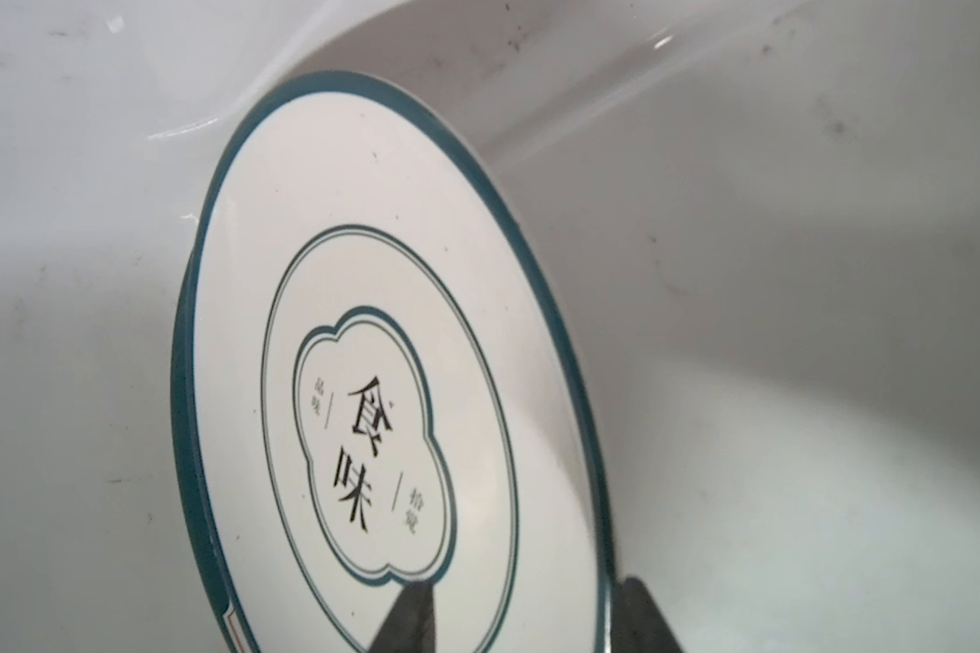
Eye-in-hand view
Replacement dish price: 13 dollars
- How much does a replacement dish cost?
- 13 dollars
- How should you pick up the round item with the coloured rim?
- Grip its rim gently but firmly
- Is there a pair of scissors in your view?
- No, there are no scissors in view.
- Does the emblem plate @ (376, 392) lie on the left-hand or right-hand side of the gripper?
- From what I can see, left.
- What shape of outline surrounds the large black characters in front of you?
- A scalloped, flower-like outline
- Along the approach vector, what's the offset from the TCP to the emblem plate @ (376, 392)? Report lengths in cm.
- About 5.9cm along the axis.
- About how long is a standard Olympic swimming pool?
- An Olympic swimming pool is 50 metres long.
